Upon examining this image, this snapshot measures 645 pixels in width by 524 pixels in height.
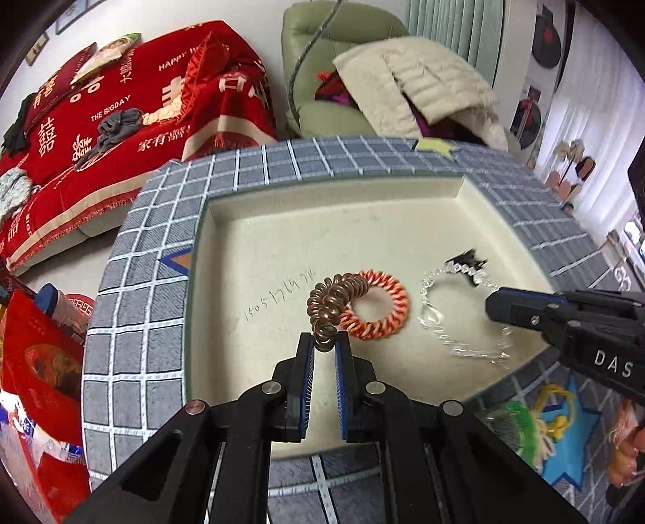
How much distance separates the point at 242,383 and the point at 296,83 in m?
1.061

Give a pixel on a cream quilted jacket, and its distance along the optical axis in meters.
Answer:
(415, 81), 0.468 meters

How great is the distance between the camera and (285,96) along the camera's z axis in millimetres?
1198

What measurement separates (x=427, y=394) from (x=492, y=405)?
55 millimetres

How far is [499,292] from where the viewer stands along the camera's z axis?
124 millimetres

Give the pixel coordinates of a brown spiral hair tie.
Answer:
(333,304)

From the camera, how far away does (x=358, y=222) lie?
23.1 centimetres

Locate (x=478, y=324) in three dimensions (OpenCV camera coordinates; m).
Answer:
(0.120, 0.038, 0.167)

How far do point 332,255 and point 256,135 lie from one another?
0.710 m

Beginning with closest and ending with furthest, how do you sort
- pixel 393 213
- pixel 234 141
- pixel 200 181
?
pixel 393 213 < pixel 200 181 < pixel 234 141

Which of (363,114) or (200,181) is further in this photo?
(363,114)

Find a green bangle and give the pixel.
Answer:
(520,427)

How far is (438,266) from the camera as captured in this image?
0.659ft

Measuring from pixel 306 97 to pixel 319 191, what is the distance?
81.0cm

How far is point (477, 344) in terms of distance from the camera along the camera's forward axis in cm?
15.8

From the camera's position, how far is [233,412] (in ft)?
0.230

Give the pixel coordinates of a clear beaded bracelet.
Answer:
[460, 319]

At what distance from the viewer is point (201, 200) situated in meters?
0.257

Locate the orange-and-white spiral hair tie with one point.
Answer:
[377,306]

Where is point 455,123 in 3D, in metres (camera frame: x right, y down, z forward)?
(0.388, -0.456, 0.566)

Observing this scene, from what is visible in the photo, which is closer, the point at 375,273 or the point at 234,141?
the point at 375,273

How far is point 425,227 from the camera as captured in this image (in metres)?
0.231
